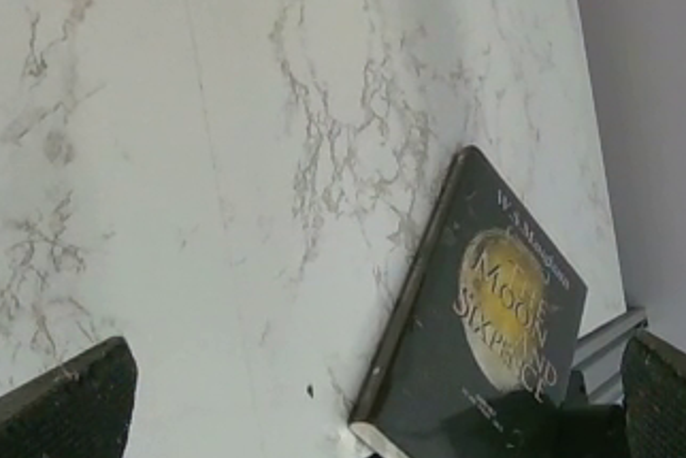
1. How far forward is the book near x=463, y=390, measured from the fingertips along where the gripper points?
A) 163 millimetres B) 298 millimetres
A) 163 millimetres
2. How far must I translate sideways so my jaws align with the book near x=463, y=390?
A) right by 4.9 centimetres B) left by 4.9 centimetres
A) right by 4.9 centimetres
